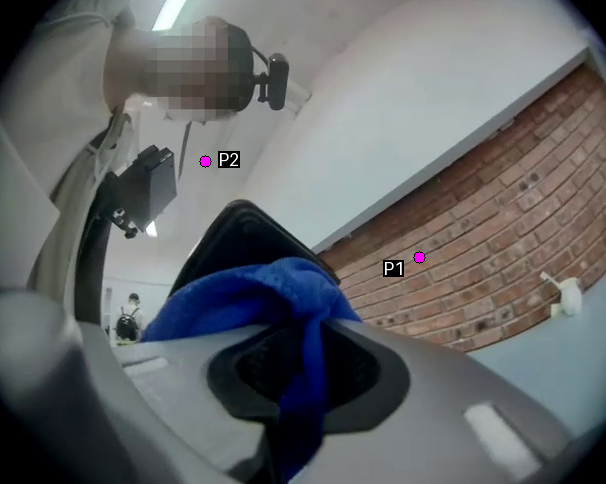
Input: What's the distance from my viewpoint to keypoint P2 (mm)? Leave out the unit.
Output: 1736
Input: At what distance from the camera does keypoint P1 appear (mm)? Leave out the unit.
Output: 529
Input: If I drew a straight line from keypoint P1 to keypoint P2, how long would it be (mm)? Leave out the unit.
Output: 2404
